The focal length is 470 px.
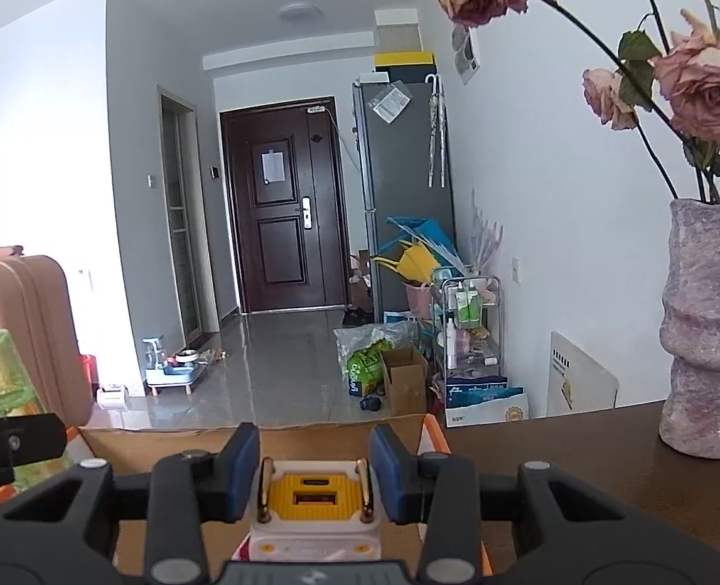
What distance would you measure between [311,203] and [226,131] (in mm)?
1145

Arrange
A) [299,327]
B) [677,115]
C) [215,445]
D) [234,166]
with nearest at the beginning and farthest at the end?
[677,115] → [215,445] → [299,327] → [234,166]

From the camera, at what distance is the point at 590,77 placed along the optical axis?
1.256ft

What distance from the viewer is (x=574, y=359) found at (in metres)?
1.167

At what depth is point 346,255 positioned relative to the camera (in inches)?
182.51

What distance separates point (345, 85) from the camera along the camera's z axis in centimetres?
429.3

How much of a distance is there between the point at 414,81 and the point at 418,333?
1.591 meters

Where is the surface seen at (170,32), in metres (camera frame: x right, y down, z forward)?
(-1.508, -2.198, 3.227)

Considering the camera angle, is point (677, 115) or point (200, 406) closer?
point (677, 115)

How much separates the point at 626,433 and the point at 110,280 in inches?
106.33

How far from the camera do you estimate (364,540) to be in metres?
0.101

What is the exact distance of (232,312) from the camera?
469.7 centimetres

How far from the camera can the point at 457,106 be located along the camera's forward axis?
7.811 ft

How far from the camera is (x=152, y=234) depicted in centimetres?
292.6

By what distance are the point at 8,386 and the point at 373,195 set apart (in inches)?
110.94

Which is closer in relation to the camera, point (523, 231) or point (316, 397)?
point (523, 231)

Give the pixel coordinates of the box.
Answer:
[408, 429]

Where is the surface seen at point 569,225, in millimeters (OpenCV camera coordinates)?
(578, -191, 1192)
